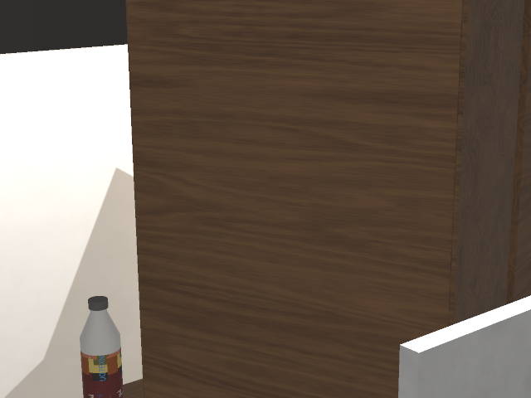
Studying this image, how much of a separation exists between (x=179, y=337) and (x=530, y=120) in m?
0.525

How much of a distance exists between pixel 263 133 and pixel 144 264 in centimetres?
25.7

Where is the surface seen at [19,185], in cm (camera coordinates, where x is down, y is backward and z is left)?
(-2.3, -161.7, 42.2)

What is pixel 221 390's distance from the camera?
1.199m

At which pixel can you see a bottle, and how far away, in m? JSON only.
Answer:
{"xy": [100, 353], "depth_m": 1.424}

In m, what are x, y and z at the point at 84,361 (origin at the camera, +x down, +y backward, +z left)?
(0.247, -1.437, 0.276)

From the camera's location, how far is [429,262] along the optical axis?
1.020m

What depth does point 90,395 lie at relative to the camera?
1.445 meters

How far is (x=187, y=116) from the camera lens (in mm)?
1129

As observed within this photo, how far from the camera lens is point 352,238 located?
105.9cm

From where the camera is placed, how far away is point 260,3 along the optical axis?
1047mm

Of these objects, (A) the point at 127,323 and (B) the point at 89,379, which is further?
(A) the point at 127,323

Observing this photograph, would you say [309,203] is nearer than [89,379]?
Yes

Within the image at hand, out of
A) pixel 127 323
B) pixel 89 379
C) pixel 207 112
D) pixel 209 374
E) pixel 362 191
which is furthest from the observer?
pixel 127 323

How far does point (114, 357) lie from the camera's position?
1437 mm

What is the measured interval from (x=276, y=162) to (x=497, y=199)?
274 mm

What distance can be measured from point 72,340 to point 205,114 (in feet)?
2.557

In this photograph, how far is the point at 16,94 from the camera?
1581mm
